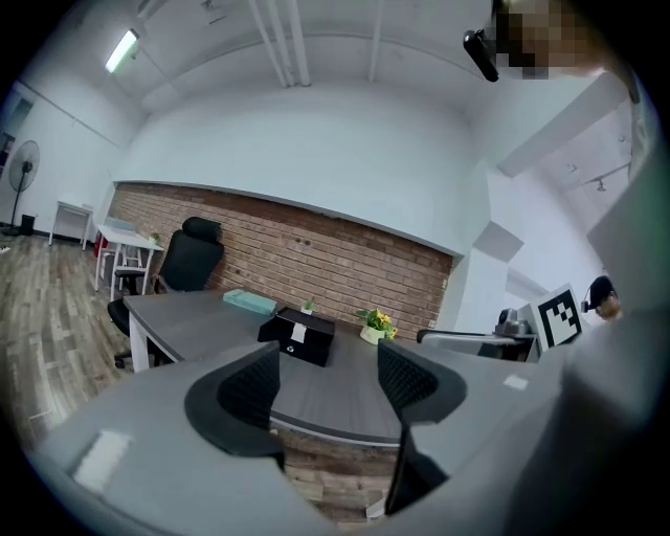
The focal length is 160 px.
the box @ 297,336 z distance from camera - 20.4 inches
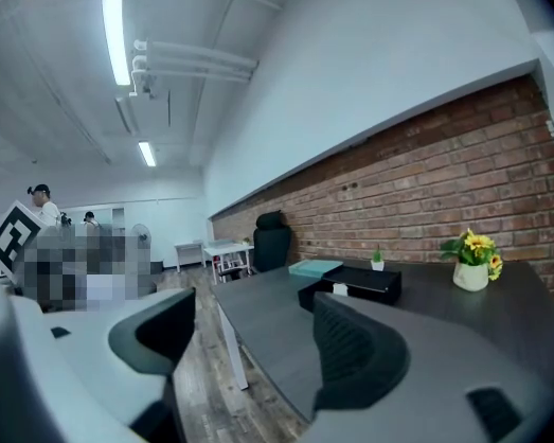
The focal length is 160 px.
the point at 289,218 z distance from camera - 57.8 inches
